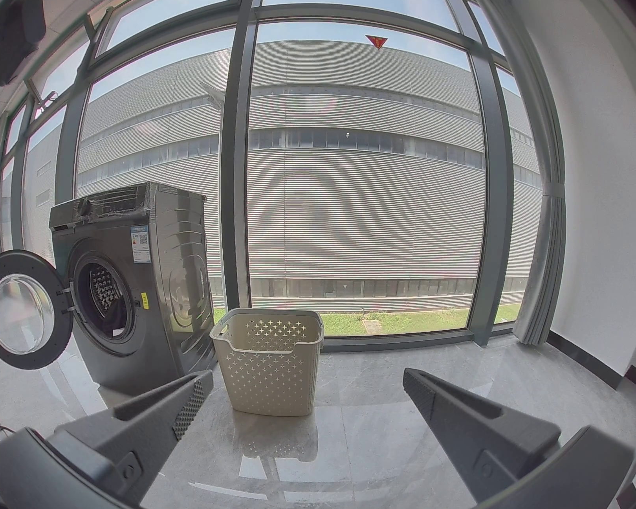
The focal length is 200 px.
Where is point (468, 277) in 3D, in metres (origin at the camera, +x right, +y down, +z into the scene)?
(0.941, 0.130, 1.115)

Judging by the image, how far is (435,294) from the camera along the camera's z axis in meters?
1.12

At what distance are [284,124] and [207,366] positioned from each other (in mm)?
1215

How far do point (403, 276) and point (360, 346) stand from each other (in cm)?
45.8

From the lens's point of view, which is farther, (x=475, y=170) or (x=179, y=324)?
(x=475, y=170)

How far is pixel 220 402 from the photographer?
25.70 inches

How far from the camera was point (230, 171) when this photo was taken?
829 millimetres

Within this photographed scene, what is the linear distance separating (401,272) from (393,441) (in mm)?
797

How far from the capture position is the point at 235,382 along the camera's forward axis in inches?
23.42

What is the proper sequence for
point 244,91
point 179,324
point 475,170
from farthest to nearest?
point 475,170, point 244,91, point 179,324

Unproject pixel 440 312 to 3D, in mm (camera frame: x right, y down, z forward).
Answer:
(775, 352, 1147)

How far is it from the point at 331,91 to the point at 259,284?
1.07 meters

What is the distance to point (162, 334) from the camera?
20.41 inches

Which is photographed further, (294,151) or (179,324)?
(294,151)

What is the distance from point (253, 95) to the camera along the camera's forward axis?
87.2 centimetres

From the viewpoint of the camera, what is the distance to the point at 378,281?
3.582ft

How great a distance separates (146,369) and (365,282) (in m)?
1.08

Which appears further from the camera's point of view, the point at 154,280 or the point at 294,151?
the point at 294,151

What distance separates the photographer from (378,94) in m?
0.91

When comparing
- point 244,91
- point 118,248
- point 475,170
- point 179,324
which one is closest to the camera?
point 118,248

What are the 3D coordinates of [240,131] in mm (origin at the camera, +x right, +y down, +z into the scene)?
(-356, -583, 847)

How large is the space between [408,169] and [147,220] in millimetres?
1141

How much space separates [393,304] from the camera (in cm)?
111.5
